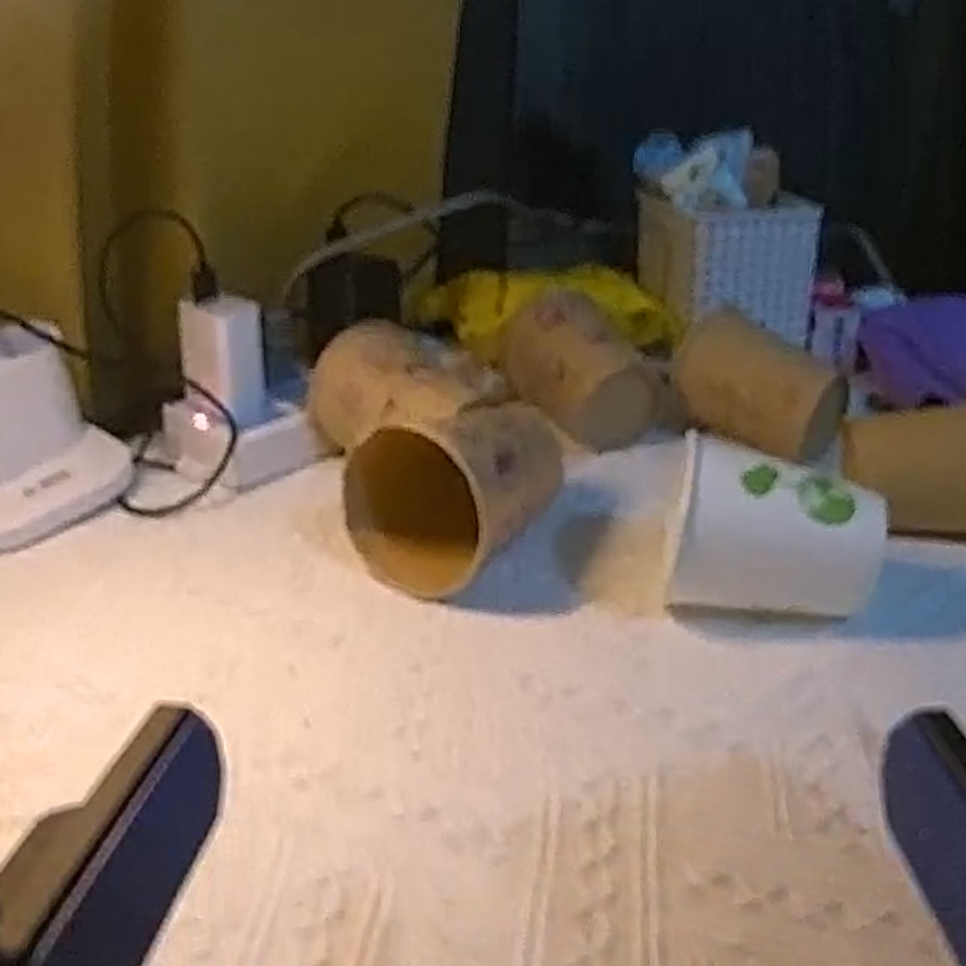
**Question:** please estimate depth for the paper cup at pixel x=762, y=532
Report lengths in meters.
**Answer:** Estimated at 0.33m.

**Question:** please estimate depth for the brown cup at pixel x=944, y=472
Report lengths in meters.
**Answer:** Estimated at 0.39m.

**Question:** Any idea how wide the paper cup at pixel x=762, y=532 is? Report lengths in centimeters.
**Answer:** Something like 6cm.

